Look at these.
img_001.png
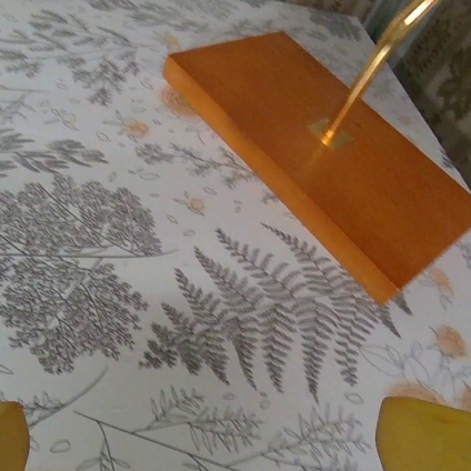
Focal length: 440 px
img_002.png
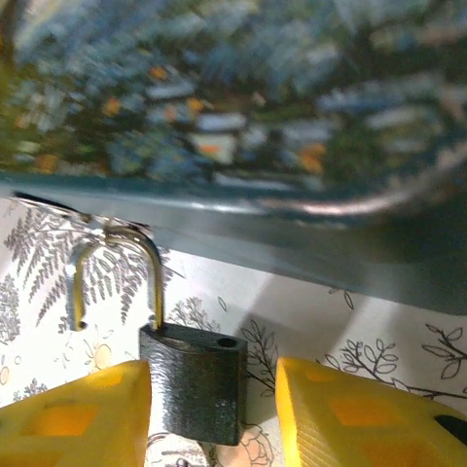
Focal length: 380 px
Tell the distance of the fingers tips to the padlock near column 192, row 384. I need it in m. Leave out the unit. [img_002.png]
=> 0.013
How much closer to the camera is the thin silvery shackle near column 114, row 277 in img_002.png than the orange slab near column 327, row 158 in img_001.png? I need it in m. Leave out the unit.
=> 0.110
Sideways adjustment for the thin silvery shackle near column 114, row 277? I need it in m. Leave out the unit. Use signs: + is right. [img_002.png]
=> -0.042
